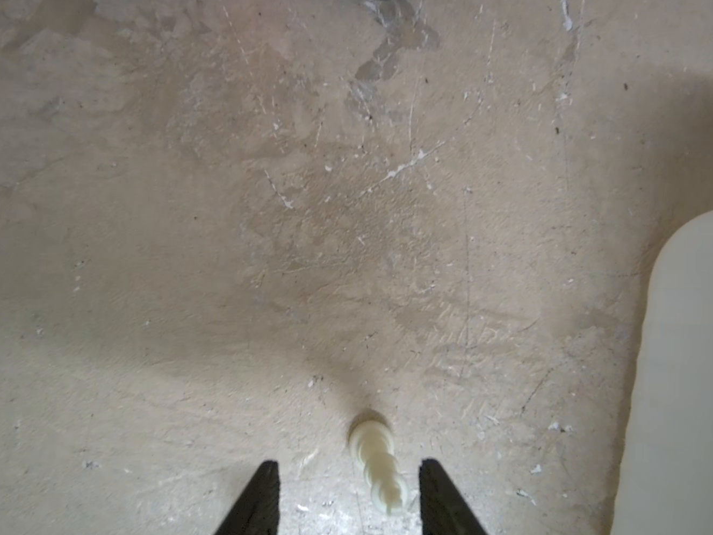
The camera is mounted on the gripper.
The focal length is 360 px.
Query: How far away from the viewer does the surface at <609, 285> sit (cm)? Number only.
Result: 17.4
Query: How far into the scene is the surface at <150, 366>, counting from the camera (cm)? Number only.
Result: 14.6
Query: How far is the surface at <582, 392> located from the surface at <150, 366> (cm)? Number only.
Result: 19.3
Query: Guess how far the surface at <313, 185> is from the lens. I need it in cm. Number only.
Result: 15.8
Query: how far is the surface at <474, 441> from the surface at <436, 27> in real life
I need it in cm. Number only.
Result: 17.8
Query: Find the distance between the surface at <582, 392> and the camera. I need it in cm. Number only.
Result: 17.0
